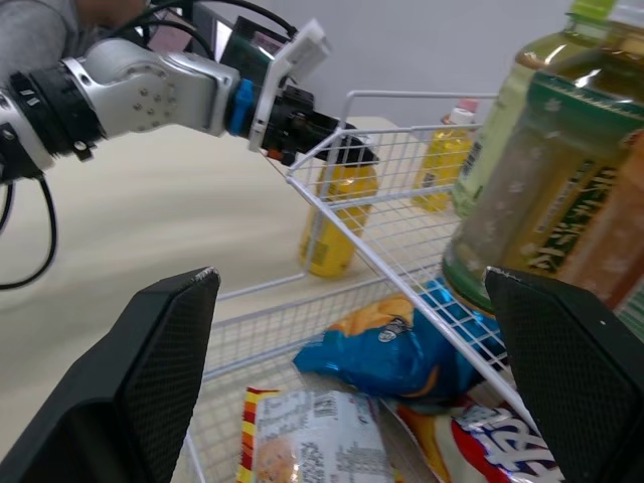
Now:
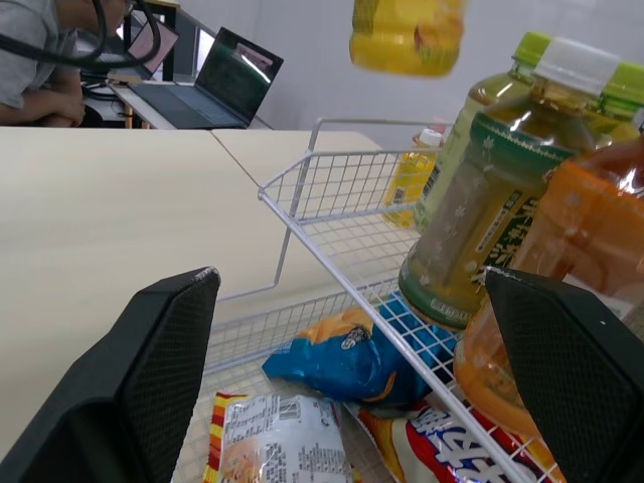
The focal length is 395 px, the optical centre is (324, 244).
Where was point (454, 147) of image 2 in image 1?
[498, 119]
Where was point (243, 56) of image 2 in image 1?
[259, 47]
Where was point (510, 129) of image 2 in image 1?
[579, 87]
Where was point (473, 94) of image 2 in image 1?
[520, 59]
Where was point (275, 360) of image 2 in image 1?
[306, 354]
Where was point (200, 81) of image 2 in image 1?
hidden
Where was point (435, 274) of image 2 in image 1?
[485, 258]
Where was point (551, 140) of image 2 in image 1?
[632, 97]
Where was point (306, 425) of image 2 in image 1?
[343, 422]
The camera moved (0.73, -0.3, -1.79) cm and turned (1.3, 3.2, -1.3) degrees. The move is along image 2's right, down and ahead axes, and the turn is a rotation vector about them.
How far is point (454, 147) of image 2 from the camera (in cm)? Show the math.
In image 1: (498, 119)
Lens distortion: small
With the camera's turn undone = (498, 119) rotated by (-1.3, -3.2, 1.3) degrees = (474, 135)
Disparity in x = 474 - 454 = 20 px
Pixels from centre = 474 - 324 = 150 px
Depth = (focal length * move right - pixels from centre * move ahead) / disparity = (395 * 0.73 - 150 * (-1.79)) / 20 = (288.35 - (-268.5)) / 20 = 556.85 / 20 = 27.8 cm
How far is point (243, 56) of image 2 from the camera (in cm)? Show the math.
In image 1: (259, 47)
Lens distortion: small
With the camera's turn undone = (259, 47) rotated by (-1.3, -3.2, 1.3) degrees = (241, 54)
Disparity in x = 241 - 243 = -2 px, too small to triangulate
Estimated depth: about 119.0 cm
